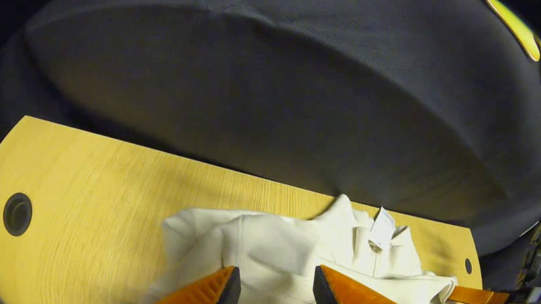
Depth-wise, the spot at pixel 431,163 exceeds the spot at pixel 229,291 by 4.5 inches.
Depth-wise, the white tag at pixel 382,229 exceeds the spot at pixel 110,148 by 1.6 inches.
Depth-wise, the spot at pixel 148,167 exceeds the spot at pixel 352,269 by 1.2 inches.
The spot at pixel 208,201 sits 7.9 inches from the camera.
The spot at pixel 294,22 lies at roughly 4.9 inches from the camera.
The distance of the spot at pixel 431,163 from the white tag at pixel 382,229 is about 4.8 inches.
The real-world distance between the spot at pixel 208,201 and the spot at pixel 352,269 is approximately 6.7 inches.
